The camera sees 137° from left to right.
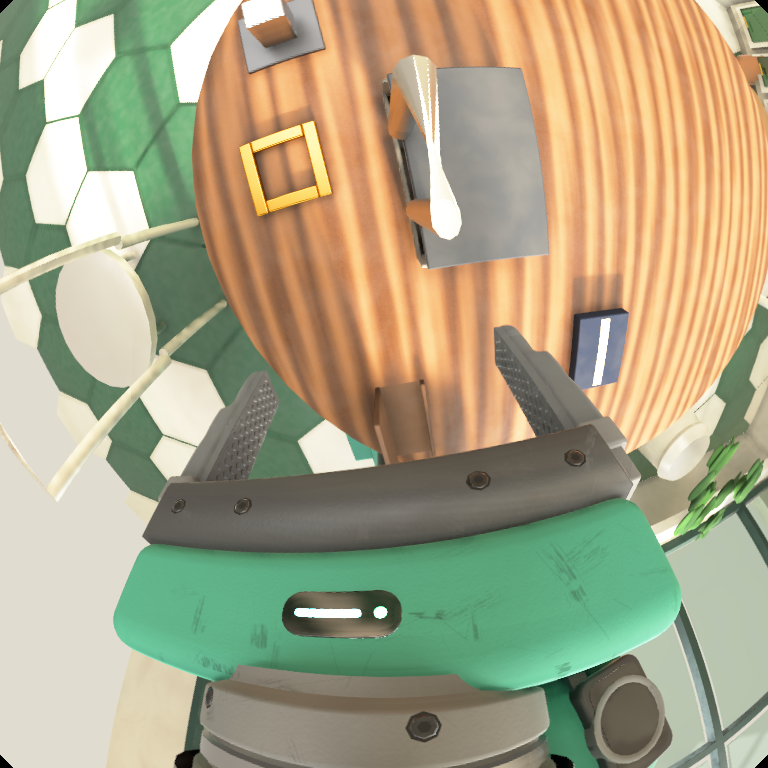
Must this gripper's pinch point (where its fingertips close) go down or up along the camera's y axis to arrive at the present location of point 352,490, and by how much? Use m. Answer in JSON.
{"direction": "down", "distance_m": 0.030}

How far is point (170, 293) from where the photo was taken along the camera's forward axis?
3.530 feet

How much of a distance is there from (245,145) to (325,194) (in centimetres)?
11.3

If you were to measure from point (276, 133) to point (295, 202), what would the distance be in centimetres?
8.6

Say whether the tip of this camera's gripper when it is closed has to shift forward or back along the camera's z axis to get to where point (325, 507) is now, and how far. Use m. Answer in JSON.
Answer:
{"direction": "back", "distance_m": 0.093}

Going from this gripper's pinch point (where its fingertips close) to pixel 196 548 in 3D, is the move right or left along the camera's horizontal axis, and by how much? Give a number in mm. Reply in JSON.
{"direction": "left", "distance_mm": 39}

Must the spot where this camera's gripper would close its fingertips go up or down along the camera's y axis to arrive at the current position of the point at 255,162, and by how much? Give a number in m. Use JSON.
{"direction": "up", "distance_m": 0.235}

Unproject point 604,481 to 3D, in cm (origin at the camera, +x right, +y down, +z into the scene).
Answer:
(4.2, 1.8, 4.9)

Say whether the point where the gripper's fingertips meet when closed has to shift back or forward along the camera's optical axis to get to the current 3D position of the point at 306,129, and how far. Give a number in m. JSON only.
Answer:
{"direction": "forward", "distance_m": 0.105}

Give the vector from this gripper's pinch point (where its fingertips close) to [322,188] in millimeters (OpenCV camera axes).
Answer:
(-64, -200, 143)

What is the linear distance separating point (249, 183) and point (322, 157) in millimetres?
86

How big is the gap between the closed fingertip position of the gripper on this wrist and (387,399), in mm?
302

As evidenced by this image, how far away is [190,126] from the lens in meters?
0.729

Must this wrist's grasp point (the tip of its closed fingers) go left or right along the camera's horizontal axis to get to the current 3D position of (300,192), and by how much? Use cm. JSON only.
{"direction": "left", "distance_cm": 8.8}

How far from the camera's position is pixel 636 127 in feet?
0.745

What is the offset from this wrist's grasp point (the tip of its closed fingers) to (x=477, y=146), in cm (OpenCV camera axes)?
(8.7, -20.7, 7.5)

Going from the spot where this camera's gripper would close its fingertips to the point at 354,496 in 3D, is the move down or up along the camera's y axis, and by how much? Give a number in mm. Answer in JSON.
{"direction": "down", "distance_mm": 31}

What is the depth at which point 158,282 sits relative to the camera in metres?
1.046

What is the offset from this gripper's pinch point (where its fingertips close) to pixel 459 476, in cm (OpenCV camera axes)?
(1.7, 2.7, -9.3)

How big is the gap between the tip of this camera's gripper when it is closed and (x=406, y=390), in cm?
29.5
